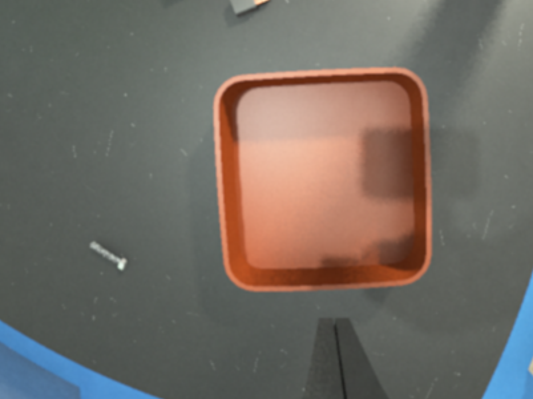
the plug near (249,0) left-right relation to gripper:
left
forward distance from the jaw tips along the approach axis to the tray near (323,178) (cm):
15.7
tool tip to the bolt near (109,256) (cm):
25.0
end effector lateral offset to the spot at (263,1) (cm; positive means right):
-4.7
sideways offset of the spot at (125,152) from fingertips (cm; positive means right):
-16.9
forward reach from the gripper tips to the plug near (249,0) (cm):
15.0
